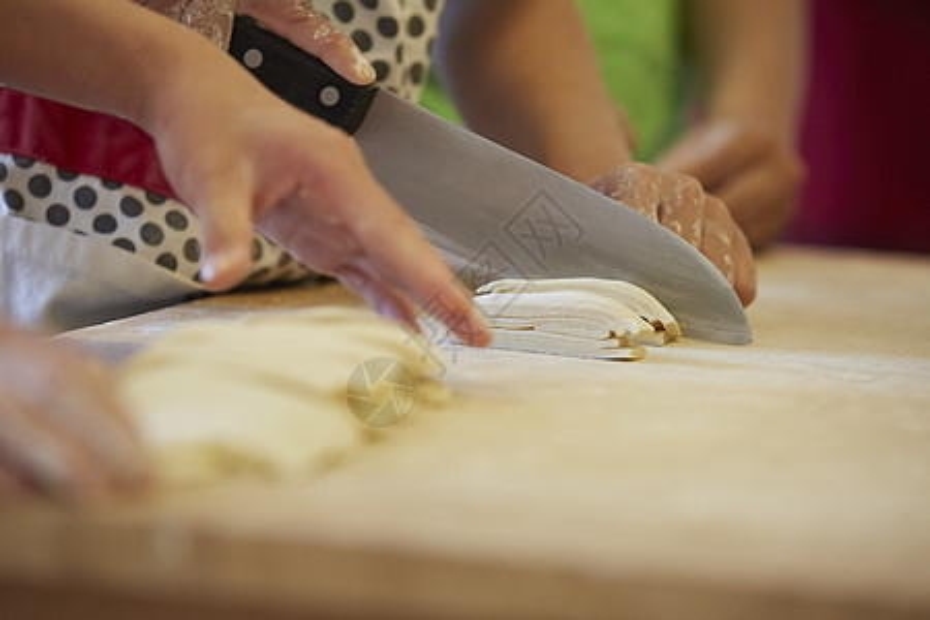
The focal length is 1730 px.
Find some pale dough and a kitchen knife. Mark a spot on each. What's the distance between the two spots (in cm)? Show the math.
Pale dough: pixel (261, 391), depth ~ 57.1 cm
Kitchen knife: pixel (494, 195), depth ~ 81.1 cm
Gap across the image ~ 11.4 cm
Depth gap = 81.1 - 57.1 = 24.0 cm
Distance = sqrt(gap across the image**2 + depth gap**2) = sqrt(11.4**2 + 24.0**2) = 26.6 cm
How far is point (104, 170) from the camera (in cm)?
87.5
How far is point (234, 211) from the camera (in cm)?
61.4
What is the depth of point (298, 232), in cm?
68.8
